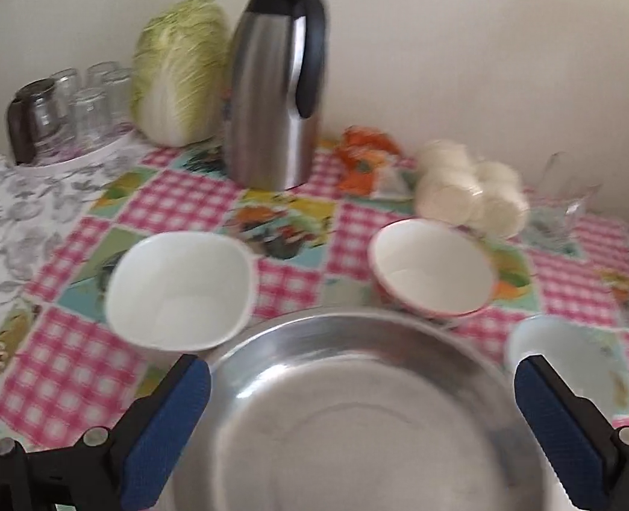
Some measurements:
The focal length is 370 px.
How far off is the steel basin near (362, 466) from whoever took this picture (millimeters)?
207 mm

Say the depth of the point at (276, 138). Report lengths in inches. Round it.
16 in

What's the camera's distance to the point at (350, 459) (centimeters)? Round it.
21 cm

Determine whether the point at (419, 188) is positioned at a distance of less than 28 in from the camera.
yes

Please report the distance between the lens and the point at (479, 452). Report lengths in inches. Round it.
8 in

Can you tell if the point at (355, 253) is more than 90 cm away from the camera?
no

